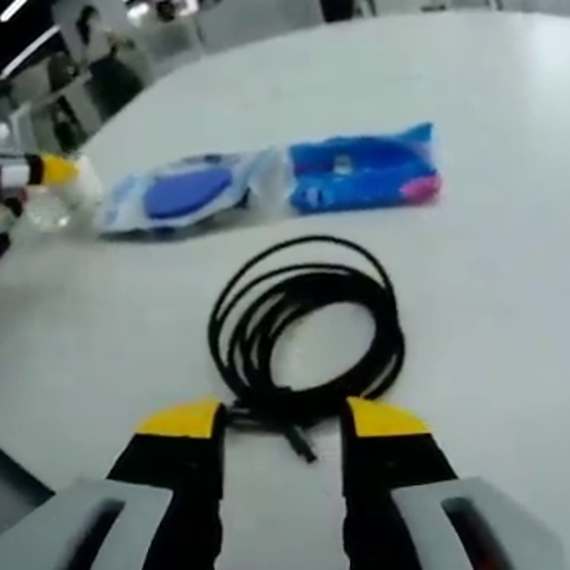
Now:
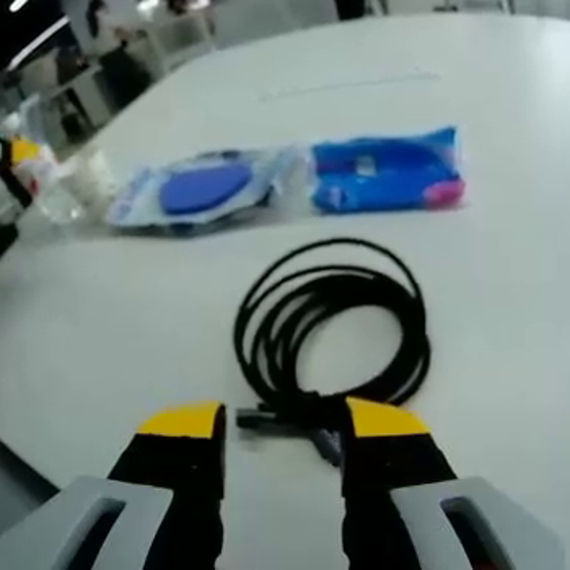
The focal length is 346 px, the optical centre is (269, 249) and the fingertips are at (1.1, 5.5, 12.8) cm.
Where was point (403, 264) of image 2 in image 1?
[375, 260]
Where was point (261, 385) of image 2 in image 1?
[237, 382]
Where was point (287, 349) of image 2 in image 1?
[262, 347]
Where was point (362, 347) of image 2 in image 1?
[335, 343]
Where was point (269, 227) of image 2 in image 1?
[247, 228]
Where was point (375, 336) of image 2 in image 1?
[348, 331]
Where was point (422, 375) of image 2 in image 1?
[396, 369]
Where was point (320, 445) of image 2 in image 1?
[294, 441]
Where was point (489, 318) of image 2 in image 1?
[465, 311]
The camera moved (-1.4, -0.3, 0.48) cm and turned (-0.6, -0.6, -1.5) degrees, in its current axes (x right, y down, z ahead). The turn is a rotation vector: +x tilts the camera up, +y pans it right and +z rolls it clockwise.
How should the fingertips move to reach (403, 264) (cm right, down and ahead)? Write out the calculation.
In image 1: (375, 260)
Lens distortion: too large to triangulate
Depth: about 21.1 cm
Right of the camera: about 8.6 cm
Down from the camera: about 1.0 cm
Offset = (right, down, depth) - fingertips = (8.6, 1.0, 21.1) - (1.1, 5.5, 12.8) = (7.5, -4.5, 8.3) cm
Between the fingers? no
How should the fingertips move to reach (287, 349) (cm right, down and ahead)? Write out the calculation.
In image 1: (262, 347)
Lens distortion: small
With the camera's turn undone = (262, 347) rotated by (0.6, 0.6, 1.5) degrees = (263, 343)
Parallax in x = 263 - 287 = -24 px
Pixels from centre = 263 - 269 = -6 px
Depth = (focal length * move right - pixels from centre * move ahead) / parallax = (346 * (-1.4) - (-6) * 0.48) / (-24) = (-484.4 - (-2.88)) / (-24) = -481.52 / (-24) = 20.1 cm
Right of the camera: about 1.1 cm
Down from the camera: about 6.0 cm
Offset = (right, down, depth) - fingertips = (1.1, 6.0, 20.1) - (1.1, 5.5, 12.8) = (0.0, 0.5, 7.3) cm
Between the fingers? no
